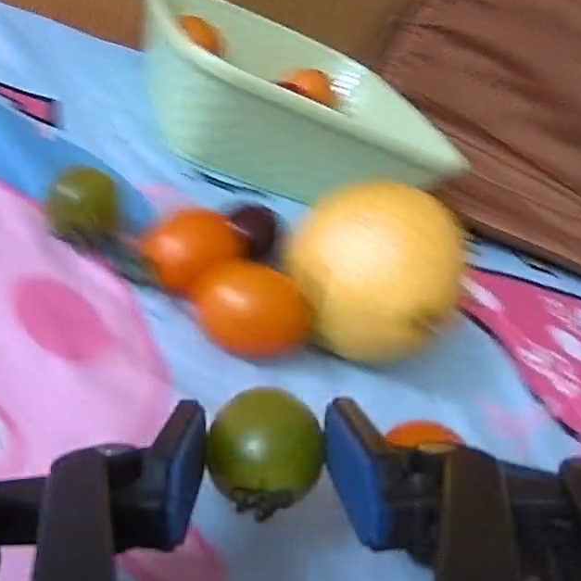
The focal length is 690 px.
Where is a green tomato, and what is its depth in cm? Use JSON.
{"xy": [263, 440], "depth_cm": 14.3}
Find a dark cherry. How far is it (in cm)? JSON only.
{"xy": [256, 225], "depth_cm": 25.4}
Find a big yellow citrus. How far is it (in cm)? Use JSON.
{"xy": [373, 270], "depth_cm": 22.2}
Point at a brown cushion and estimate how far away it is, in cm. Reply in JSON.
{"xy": [547, 102], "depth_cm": 58.5}
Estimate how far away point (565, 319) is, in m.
0.414
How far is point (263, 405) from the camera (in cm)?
14.8
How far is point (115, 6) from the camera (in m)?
0.444
